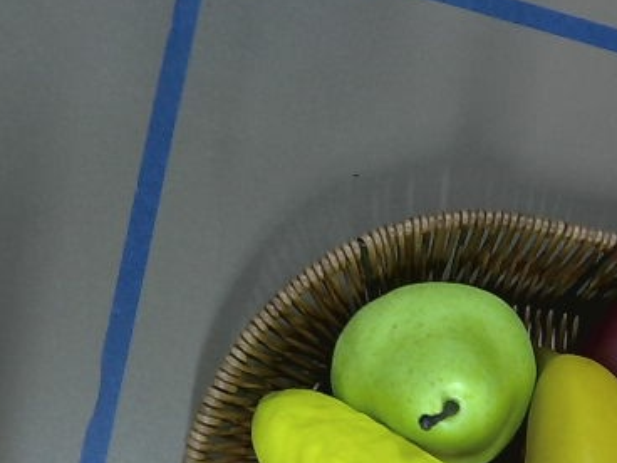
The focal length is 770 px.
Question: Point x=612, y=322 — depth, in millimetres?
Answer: About 302 millimetres from the camera.

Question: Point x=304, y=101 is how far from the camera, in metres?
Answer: That's 0.324 metres.

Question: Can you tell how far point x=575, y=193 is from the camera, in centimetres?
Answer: The camera is 34.5 centimetres from point x=575, y=193.

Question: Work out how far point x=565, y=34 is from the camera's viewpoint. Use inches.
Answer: Maybe 13.5 inches.

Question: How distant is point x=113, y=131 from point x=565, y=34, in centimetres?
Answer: approx 19.9 centimetres

